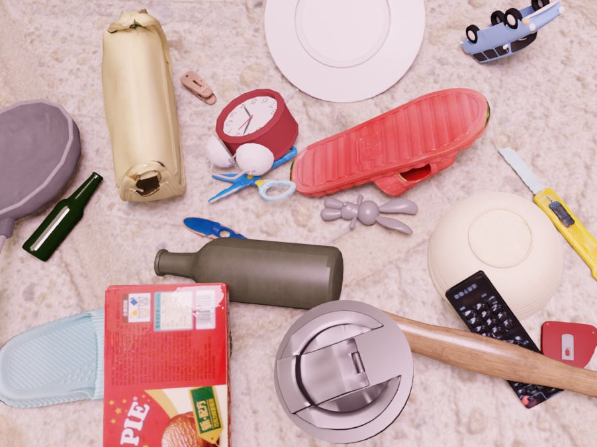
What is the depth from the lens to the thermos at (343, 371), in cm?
54.5
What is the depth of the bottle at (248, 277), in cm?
67.5
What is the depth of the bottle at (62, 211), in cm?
74.7
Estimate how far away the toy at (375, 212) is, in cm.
71.1
